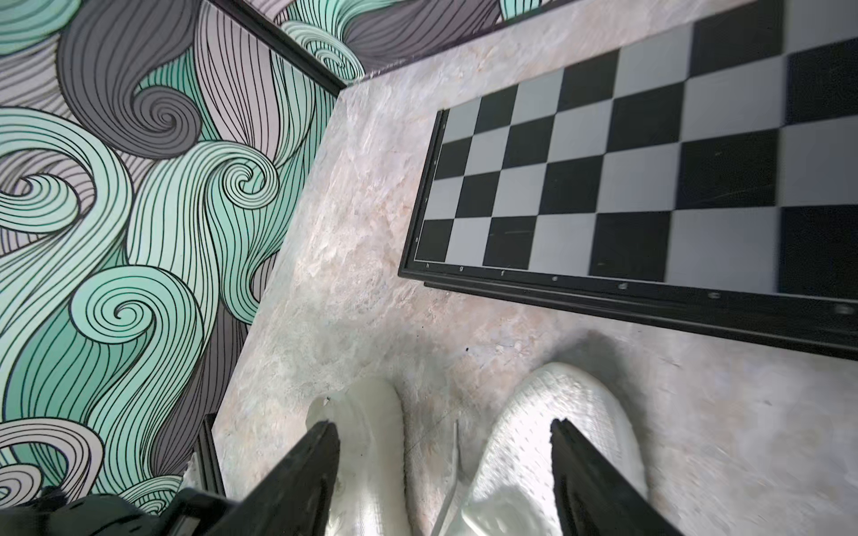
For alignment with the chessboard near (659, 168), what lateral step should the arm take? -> right: 118 millimeters
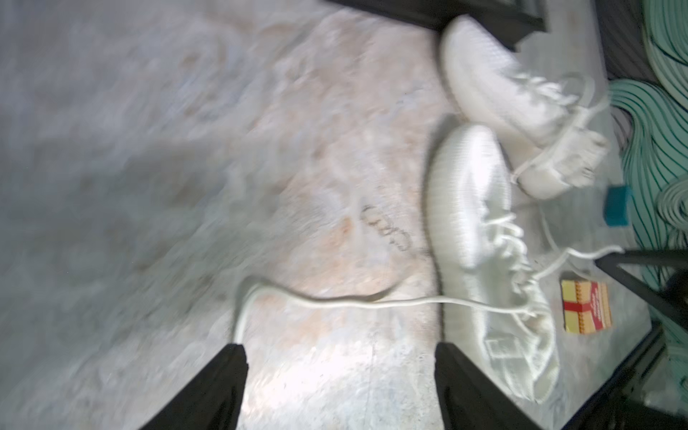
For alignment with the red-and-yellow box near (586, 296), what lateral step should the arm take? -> right: 343 millimeters
